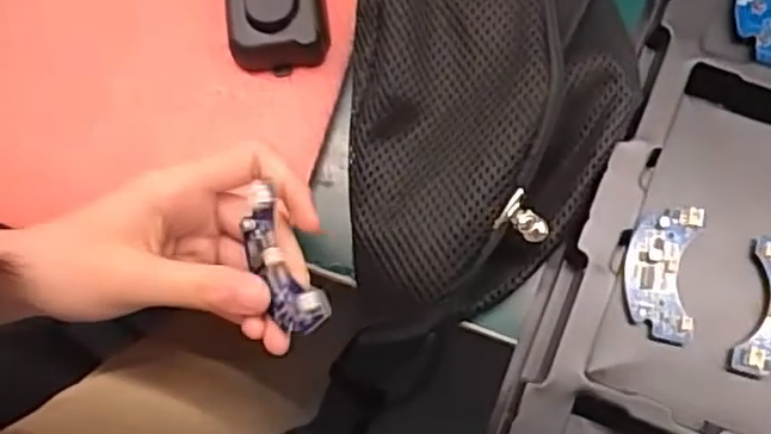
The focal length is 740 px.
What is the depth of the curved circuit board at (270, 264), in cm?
29.9
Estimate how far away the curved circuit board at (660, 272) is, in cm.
34.9
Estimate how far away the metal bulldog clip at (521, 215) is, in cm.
32.6
